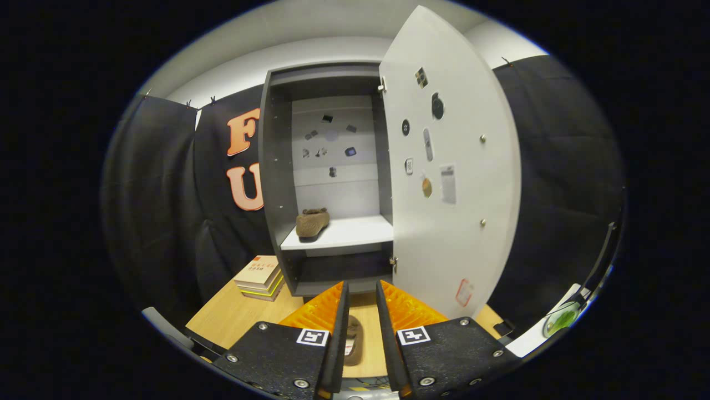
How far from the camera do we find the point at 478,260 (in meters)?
0.17

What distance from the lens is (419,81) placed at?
0.23 m

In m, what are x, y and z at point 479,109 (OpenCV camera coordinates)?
(0.125, -0.118, 0.132)

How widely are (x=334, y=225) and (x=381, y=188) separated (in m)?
0.24

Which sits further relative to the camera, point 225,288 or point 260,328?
point 225,288

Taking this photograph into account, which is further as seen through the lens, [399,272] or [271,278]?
[271,278]

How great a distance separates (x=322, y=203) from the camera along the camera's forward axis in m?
0.74

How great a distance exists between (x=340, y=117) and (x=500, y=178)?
2.387ft

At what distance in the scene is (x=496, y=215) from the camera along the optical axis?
0.14 meters

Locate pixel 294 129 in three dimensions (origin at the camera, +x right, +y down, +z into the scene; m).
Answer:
(-0.282, -0.381, 0.673)

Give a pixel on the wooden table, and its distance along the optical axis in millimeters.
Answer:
(233, 314), 443 millimeters

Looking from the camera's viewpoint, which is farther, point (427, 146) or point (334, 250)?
point (334, 250)

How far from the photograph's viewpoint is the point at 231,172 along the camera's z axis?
0.81m

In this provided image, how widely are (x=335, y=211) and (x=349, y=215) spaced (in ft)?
0.20

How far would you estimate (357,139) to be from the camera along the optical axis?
71.6 centimetres

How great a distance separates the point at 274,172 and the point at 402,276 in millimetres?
485

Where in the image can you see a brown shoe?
(353,340)

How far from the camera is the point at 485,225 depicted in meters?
0.16

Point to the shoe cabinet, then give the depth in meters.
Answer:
(333,178), 0.727 meters

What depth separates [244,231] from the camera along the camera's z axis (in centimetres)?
89.2
